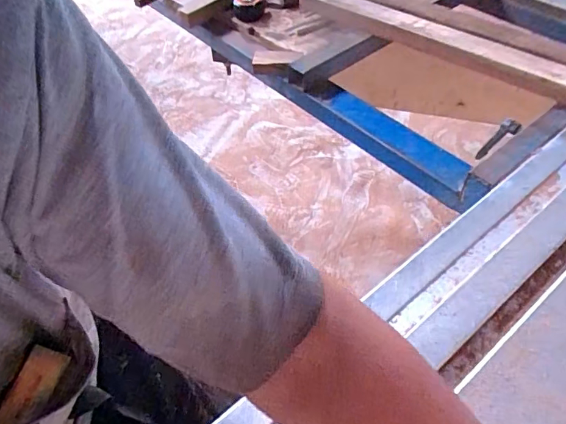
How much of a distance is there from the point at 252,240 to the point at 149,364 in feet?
1.35

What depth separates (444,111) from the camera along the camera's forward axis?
4.817 feet

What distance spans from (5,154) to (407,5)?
2.702ft

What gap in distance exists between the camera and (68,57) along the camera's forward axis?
0.18 meters

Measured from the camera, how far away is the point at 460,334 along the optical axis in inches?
18.54

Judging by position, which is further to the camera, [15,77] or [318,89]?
[318,89]

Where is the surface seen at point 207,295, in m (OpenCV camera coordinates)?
(-0.034, 0.038, 0.212)

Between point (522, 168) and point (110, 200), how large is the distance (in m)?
0.56

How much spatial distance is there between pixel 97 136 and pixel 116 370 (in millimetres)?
466

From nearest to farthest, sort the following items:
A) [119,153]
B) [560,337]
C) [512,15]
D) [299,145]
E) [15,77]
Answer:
[15,77] < [119,153] < [560,337] < [512,15] < [299,145]

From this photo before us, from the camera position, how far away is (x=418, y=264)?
0.52 metres

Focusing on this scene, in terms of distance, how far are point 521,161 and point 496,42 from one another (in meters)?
0.25

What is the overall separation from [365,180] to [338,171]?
0.377 ft

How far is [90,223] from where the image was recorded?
18.5 centimetres

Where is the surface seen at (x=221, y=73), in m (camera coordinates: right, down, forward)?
(-0.266, -0.601, 2.025)

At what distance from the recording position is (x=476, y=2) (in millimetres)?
996

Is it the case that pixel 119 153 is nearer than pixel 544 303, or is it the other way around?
pixel 119 153

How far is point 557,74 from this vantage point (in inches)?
27.77

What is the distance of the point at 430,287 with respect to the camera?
499 mm

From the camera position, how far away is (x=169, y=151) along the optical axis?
216 millimetres

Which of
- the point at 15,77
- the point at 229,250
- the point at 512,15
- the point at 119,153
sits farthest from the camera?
the point at 512,15

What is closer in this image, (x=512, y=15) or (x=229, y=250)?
(x=229, y=250)

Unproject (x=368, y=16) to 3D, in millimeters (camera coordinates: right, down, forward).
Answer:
(154, -353, 841)
